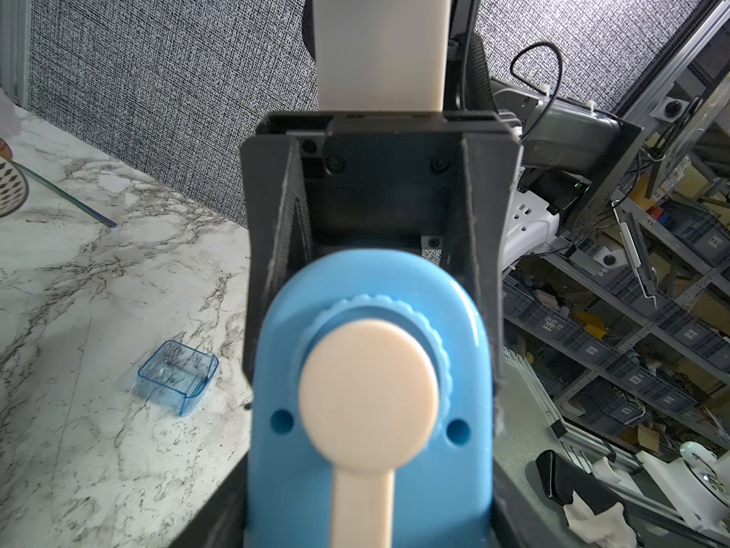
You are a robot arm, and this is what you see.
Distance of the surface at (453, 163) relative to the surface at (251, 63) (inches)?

23 inches

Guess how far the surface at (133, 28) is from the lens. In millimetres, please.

512 millimetres

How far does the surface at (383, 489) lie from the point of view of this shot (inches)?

2 inches

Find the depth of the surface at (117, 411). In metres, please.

0.26 metres

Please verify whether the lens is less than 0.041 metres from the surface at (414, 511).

no

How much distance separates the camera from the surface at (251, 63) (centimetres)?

54 centimetres

